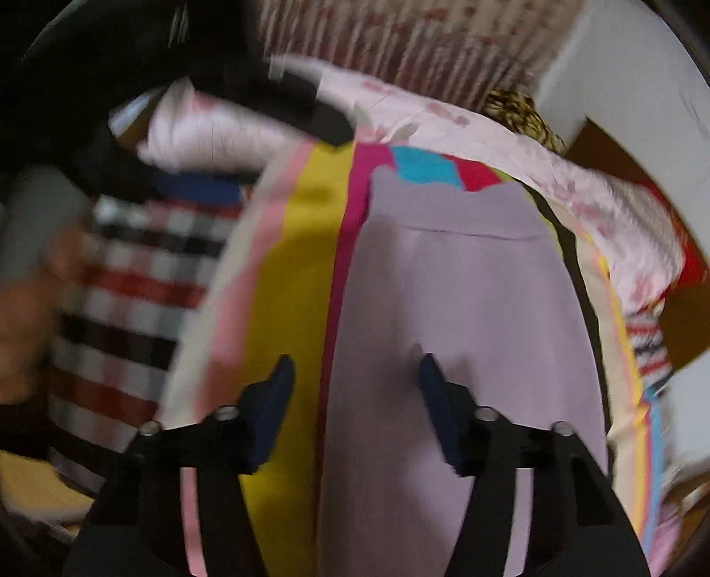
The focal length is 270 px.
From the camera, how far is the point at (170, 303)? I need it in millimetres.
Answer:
294 mm
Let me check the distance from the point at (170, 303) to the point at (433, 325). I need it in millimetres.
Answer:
317 mm
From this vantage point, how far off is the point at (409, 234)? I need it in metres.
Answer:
0.19 m
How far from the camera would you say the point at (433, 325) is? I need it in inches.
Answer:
6 in
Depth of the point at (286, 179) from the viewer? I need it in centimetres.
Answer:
25 cm
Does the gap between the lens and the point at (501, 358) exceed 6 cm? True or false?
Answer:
true
